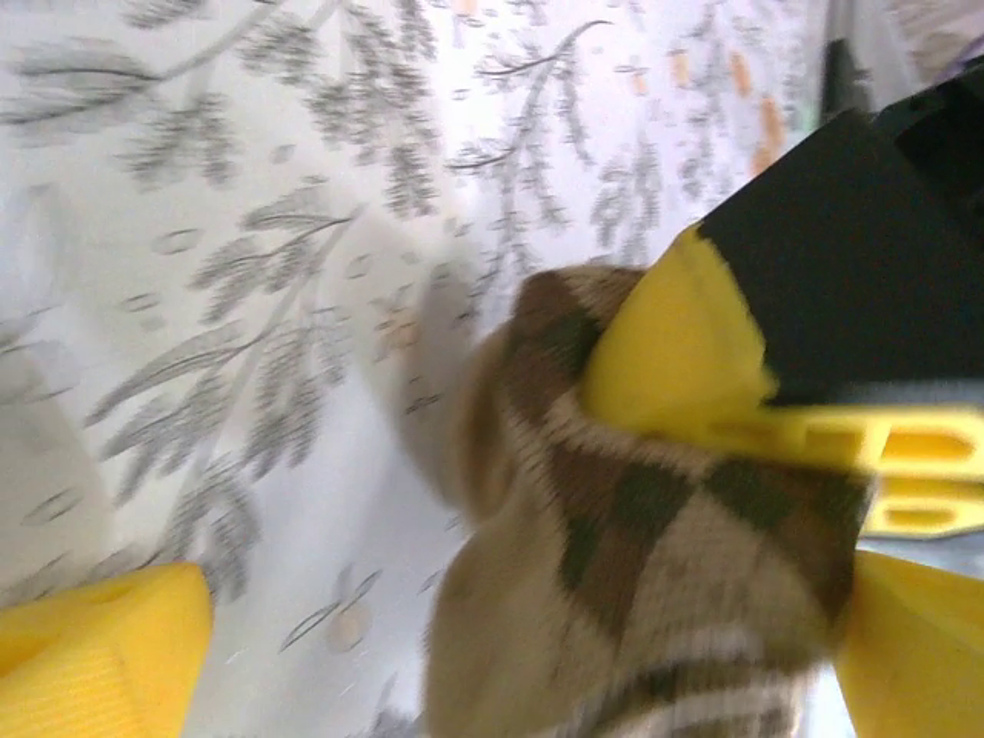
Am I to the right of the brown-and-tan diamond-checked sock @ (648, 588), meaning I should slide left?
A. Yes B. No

B

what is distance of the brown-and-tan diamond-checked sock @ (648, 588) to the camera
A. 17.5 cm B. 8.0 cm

B

